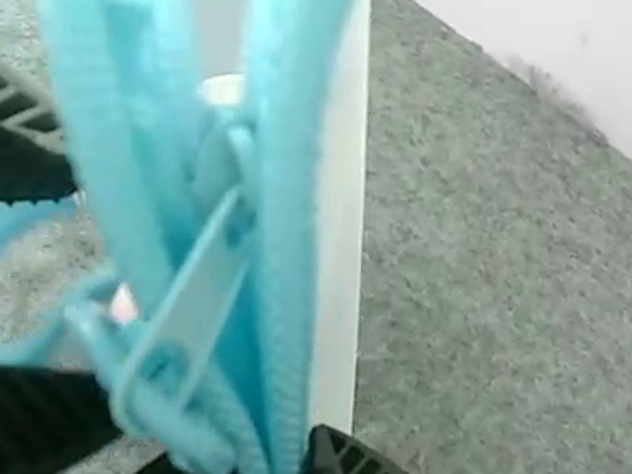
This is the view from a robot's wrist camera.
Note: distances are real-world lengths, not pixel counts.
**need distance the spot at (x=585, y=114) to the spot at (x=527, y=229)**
Somewhere around 10.8 cm.

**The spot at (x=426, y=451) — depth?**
Roughly 27.4 cm.

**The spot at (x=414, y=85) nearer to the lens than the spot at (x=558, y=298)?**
no

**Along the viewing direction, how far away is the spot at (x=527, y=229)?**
It's 34.9 cm away.

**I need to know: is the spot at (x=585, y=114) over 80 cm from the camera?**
no

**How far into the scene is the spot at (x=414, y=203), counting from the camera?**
34.3 cm, roughly.

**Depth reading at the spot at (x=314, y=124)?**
Roughly 9.7 cm from the viewpoint.

